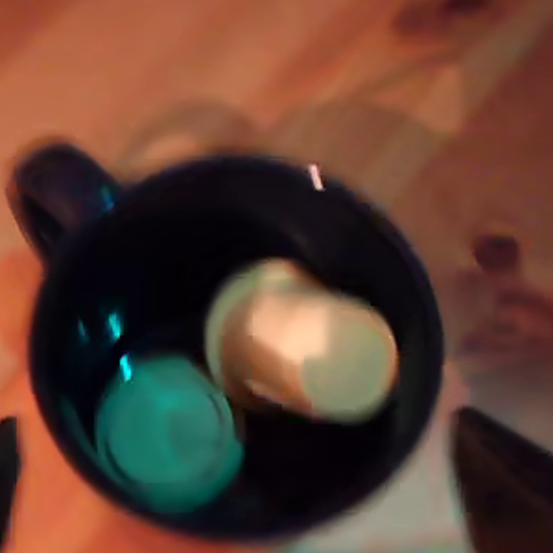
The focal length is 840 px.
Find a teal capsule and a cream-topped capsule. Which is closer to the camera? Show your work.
Teal capsule: at (170, 437), depth ≈ 20.2 cm
Cream-topped capsule: at (306, 343), depth ≈ 18.0 cm
Depths: 18.0 < 20.2
Answer: cream-topped capsule
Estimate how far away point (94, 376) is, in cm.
19.8
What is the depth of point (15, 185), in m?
0.202
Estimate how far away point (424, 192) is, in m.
0.287
